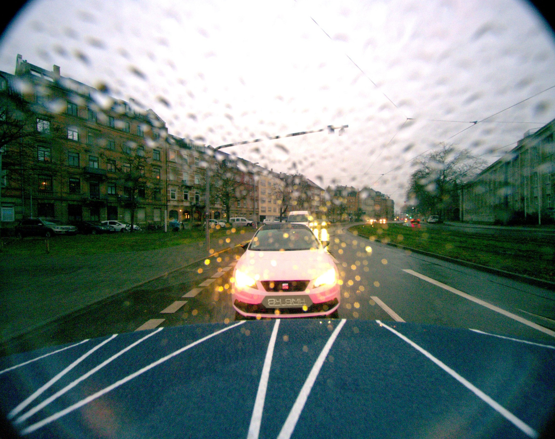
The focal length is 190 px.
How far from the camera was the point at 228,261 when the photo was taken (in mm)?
8241

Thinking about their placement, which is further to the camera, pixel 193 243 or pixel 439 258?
pixel 193 243

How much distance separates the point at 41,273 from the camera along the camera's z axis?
594cm

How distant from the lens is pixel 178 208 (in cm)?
3801

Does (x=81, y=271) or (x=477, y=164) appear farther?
(x=477, y=164)

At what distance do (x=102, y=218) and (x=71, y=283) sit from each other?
31109 millimetres

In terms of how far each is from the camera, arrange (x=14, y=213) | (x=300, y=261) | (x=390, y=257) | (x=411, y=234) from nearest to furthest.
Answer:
1. (x=300, y=261)
2. (x=390, y=257)
3. (x=411, y=234)
4. (x=14, y=213)

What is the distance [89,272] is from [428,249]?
12963 mm

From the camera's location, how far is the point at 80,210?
2688 centimetres

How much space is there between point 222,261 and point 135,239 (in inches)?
461

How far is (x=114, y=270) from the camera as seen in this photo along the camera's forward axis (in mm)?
6486

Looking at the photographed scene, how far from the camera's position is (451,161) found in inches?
1529

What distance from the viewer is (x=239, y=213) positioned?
51605 mm

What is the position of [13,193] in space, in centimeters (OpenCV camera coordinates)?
(-3014, -315, 2216)

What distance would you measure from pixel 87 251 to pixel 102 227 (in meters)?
11.4

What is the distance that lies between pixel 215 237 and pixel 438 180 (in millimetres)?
49692

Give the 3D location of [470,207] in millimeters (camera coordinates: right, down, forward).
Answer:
(59743, -4409, 60761)

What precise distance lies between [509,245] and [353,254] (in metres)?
8.11

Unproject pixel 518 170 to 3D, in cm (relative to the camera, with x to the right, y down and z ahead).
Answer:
(3869, -828, 3140)

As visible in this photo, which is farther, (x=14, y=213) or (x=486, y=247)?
(x=14, y=213)

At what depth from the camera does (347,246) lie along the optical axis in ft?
37.2

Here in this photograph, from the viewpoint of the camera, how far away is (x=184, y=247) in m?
11.7

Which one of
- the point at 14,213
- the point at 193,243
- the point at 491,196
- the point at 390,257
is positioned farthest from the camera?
the point at 491,196
